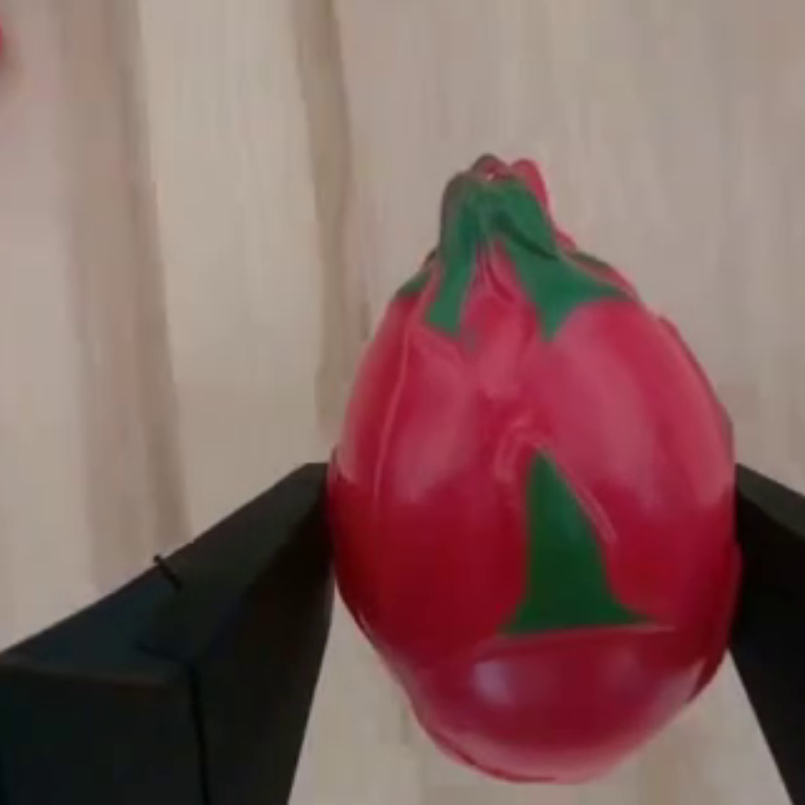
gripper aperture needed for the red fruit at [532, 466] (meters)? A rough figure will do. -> 0.05
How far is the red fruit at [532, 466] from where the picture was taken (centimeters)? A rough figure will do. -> 8
